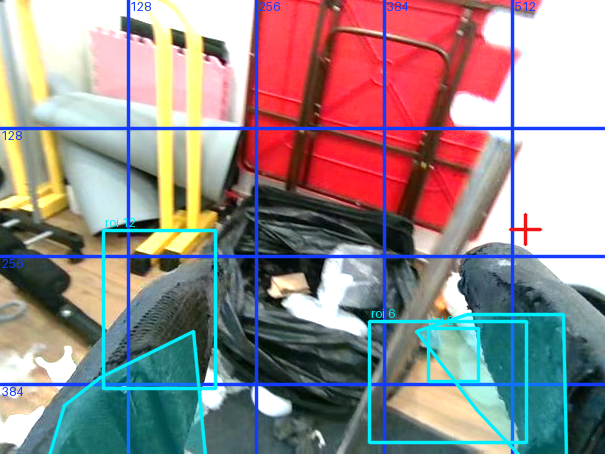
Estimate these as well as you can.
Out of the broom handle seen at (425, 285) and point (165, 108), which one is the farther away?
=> Point (165, 108).
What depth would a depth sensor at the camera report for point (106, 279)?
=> 1.074 metres.
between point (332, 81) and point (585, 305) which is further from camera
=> Point (332, 81).
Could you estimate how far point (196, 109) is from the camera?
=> 1.060 metres.
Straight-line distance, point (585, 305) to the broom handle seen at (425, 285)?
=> 0.202 metres.
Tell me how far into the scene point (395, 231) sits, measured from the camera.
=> 0.973 metres.
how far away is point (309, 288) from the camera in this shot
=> 0.956 metres.
